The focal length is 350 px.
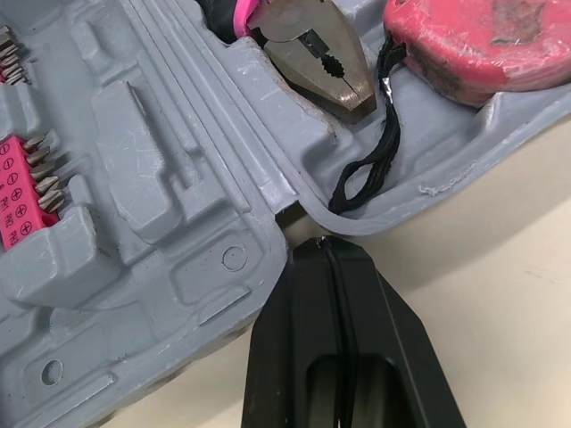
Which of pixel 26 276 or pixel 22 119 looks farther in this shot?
pixel 22 119

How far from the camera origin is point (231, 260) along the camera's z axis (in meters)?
0.109

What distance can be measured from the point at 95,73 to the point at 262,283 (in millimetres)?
120

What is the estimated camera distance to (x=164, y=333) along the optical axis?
10.9 cm

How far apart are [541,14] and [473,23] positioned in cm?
1.7

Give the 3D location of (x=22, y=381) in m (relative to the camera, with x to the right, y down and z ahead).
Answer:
(-0.088, 0.056, 0.115)

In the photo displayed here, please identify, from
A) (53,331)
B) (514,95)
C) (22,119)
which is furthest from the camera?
(22,119)

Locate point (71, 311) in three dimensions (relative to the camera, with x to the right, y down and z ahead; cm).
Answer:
(-7.5, 3.4, 11.9)

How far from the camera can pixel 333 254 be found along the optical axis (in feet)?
0.259

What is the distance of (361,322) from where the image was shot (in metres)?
0.061

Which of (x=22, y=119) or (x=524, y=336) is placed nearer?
(x=524, y=336)

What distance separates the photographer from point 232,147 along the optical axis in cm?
10.7

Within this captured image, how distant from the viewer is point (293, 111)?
10.6cm

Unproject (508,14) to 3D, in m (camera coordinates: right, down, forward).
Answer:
(0.064, -0.058, 0.100)

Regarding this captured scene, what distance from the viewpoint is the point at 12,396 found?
0.362 feet

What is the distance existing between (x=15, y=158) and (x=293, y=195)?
4.43 inches

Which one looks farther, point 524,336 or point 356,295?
point 524,336

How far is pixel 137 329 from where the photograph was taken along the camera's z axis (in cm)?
11.2

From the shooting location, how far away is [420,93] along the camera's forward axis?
0.114 metres

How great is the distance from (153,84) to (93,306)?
8.3 centimetres

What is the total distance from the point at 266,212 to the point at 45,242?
0.074 meters

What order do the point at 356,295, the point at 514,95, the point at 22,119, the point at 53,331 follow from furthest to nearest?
the point at 22,119
the point at 53,331
the point at 514,95
the point at 356,295
